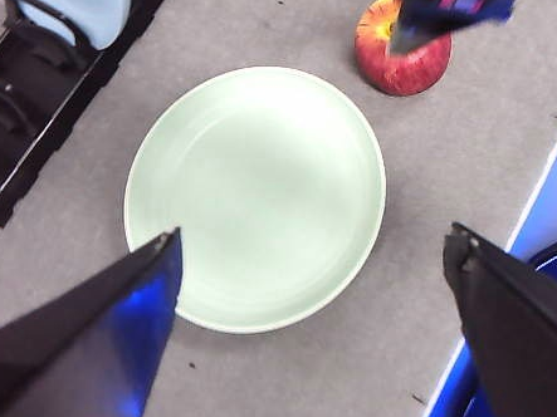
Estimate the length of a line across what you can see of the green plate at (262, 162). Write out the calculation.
Physical size ≈ 19.5 cm
Edge pixels: (183, 96), (331, 297)
Size in pixels = sqrt((331 - 183)^2 + (297 - 96)^2) = 250 px
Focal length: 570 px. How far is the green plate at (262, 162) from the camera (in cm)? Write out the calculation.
Depth = focal length * physical size / size in pixels = 570 * 19.5 / 250 = 44.5 cm
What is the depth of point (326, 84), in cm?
43.6
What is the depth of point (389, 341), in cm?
38.9
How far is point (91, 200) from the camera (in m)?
0.472
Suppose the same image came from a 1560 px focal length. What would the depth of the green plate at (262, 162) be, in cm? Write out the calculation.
Depth = focal length * physical size / size in pixels = 1560 * 19.5 / 250 = 121.7 cm
